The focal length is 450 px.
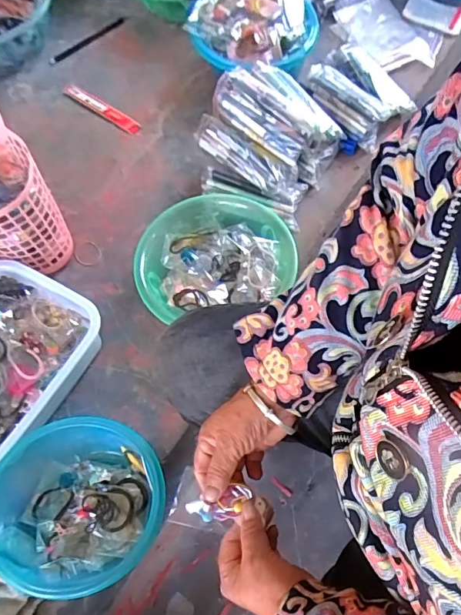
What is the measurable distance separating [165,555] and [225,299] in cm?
45.8

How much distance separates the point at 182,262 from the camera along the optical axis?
76.3cm

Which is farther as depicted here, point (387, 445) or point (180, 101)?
point (180, 101)

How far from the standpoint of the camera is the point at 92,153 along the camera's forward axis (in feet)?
3.246

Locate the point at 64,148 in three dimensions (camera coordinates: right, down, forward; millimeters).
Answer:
(-269, -249, 991)

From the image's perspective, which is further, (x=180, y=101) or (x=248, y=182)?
(x=180, y=101)

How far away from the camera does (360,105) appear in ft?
2.882

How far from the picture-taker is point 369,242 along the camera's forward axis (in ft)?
1.239

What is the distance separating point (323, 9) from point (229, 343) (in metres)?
0.884

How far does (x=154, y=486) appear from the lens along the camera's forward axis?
23.86 inches

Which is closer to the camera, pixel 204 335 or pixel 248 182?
pixel 204 335

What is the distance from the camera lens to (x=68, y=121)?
3.358ft

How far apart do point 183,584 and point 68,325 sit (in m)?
0.461

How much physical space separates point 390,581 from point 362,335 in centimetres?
20.7

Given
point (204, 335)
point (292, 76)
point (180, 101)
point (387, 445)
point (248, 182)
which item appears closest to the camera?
point (387, 445)

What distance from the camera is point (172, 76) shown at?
3.564ft

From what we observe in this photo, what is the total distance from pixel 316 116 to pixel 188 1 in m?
0.399

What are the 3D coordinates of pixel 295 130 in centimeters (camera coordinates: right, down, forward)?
(12.1, -26.2, 81.3)

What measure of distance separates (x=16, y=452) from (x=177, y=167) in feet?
1.871

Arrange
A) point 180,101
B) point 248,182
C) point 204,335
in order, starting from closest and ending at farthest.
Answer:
point 204,335 < point 248,182 < point 180,101

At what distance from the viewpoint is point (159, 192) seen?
0.935 metres

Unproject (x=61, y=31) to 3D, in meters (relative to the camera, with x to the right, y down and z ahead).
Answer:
(-0.300, -0.506, 1.177)

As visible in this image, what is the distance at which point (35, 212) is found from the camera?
0.767 m
